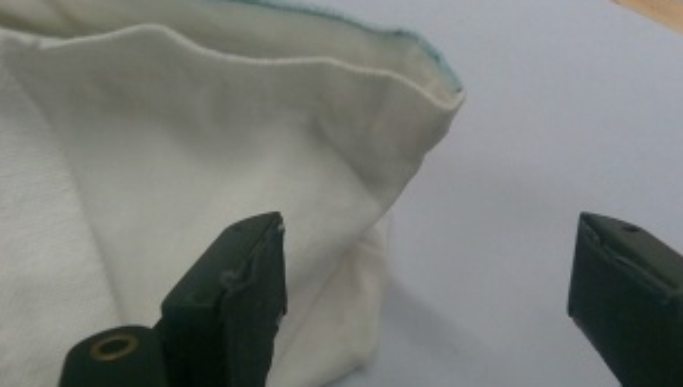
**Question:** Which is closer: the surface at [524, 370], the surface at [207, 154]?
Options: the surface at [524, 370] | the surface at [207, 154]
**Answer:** the surface at [207, 154]

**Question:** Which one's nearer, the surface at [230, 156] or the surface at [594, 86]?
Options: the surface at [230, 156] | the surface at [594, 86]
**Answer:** the surface at [230, 156]

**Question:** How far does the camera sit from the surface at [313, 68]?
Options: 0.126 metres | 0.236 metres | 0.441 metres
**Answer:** 0.126 metres

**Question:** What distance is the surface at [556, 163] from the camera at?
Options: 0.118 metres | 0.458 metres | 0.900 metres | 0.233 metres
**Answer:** 0.233 metres

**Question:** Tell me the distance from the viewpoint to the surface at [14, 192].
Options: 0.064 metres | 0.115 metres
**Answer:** 0.115 metres

